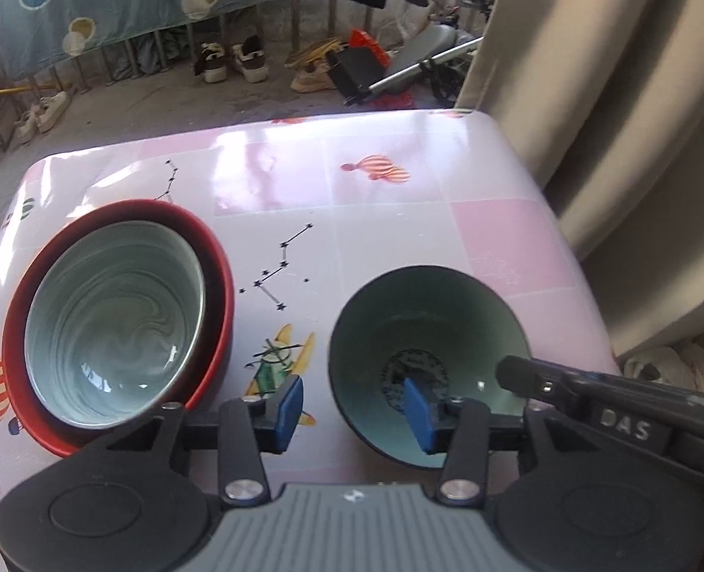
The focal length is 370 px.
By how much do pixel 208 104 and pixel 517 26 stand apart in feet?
3.59

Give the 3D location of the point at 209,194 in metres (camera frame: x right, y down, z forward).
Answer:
(-0.126, -0.081, 0.300)

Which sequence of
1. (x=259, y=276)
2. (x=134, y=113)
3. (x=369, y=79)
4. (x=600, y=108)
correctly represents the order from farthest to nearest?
(x=134, y=113) > (x=369, y=79) > (x=600, y=108) > (x=259, y=276)

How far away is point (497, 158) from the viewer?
346 millimetres

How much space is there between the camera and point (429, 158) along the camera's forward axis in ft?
1.10

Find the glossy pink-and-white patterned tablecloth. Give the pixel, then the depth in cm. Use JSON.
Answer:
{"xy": [398, 208], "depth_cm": 30.3}

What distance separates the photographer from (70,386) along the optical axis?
0.566ft

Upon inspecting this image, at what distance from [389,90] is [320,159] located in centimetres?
54.5

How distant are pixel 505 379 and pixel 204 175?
0.976ft

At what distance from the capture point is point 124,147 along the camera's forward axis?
32.9cm

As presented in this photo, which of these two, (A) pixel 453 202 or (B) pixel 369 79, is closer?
(A) pixel 453 202

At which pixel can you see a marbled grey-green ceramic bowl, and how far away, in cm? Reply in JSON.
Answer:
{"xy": [114, 326], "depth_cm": 21.1}

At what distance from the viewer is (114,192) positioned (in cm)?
29.7

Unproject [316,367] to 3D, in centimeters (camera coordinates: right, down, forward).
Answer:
(-2.3, 5.3, 23.3)

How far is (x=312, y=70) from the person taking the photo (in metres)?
1.16

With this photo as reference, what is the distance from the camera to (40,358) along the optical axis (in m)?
0.16

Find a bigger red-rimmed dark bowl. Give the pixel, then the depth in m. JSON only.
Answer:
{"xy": [213, 277], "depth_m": 0.180}

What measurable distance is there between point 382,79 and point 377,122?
54.5 centimetres

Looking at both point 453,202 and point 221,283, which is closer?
point 221,283

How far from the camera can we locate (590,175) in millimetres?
473
